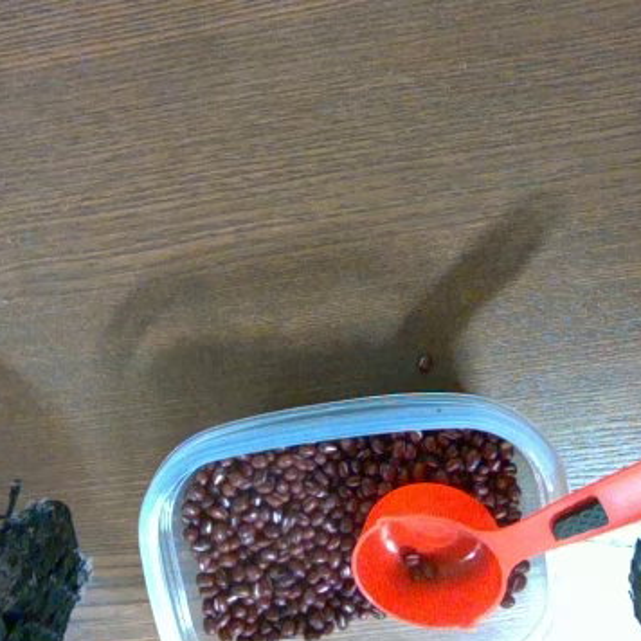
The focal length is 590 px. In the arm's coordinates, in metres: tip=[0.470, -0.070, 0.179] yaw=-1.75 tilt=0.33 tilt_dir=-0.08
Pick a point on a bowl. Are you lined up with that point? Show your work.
Bowl: at (402, 407)
Where the gripper would land: (380, 356)
Error right in the image ≈ 0.009 m
Error up in the image ≈ -0.009 m
Image right, in the arm's axes = (cos(yaw), sin(yaw)) = (cos(-1.75), sin(-1.75)) = (-0.178, -0.984)
Image up, in the arm's axes = (-sin(yaw), cos(yaw)) = (0.984, -0.178)
Move = error right × image right + error up × image up = 0.009 × (-0.178, -0.984) + (-0.009) × (0.984, -0.178) = (-0.010, -0.007) m
Target = tip + move = (0.470, -0.070) + (-0.010, -0.007) = (0.460, -0.077) m
Length of the move = √((-0.010)² + (-0.007)²) = 0.012 m
Lined up (within 0.02 m)? 0.012 < 0.02, so yes
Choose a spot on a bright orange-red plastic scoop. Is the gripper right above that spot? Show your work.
Bright orange-red plastic scoop: at (427, 519)
Where the gripper would land: (380, 356)
Error right in the image ≈ 0.018 m
Error up in the image ≈ -0.051 m
Image right, in the arm's axes = (cos(yaw), sin(yaw)) = (cos(-1.75), sin(-1.75)) = (-0.178, -0.984)
Image up, in the arm's axes = (-sin(yaw), cos(yaw)) = (0.984, -0.178)
Move = error right × image right + error up × image up = 0.018 × (-0.178, -0.984) + (-0.051) × (0.984, -0.178) = (-0.053, -0.009) m
Target = tip + move = (0.470, -0.070) + (-0.053, -0.009) = (0.417, -0.079) m
Length of the move = √((-0.053)² + (-0.009)²) = 0.054 m
Lined up (within 0.02 m)? 0.054 ≥ 0.02, so no
